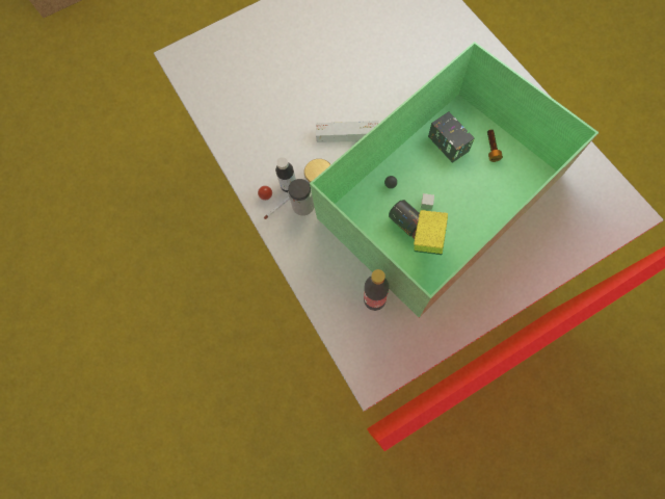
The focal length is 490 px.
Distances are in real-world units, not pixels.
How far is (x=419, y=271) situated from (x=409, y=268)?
0.087 ft

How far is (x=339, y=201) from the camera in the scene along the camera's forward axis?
140.5cm

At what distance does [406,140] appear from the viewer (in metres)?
1.459

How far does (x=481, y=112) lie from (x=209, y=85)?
86.1 cm

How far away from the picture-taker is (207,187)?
2.476m

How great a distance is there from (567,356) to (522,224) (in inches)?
41.53

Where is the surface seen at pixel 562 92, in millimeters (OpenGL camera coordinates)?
(1213, 829, -2560)

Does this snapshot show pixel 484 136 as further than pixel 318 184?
Yes

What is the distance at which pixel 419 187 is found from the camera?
1.407m

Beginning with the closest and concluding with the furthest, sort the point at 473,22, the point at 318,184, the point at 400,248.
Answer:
the point at 318,184
the point at 400,248
the point at 473,22

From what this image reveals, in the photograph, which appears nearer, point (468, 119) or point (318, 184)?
point (318, 184)

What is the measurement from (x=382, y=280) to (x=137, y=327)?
1.575 meters

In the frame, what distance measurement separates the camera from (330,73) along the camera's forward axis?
1.557m

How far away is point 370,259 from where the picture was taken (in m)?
1.248

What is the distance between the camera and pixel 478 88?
141.5 centimetres

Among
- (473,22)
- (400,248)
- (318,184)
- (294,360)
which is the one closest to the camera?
(318,184)

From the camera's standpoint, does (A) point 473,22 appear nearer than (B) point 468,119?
No

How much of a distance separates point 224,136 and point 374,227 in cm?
54.7

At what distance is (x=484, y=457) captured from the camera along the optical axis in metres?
2.002

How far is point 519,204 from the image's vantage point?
1375 mm

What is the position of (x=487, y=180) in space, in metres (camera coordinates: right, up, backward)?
(0.449, 0.200, -1.404)

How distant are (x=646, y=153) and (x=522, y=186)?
148.0cm

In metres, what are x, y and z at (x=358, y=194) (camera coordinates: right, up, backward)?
(0.077, 0.158, -1.408)
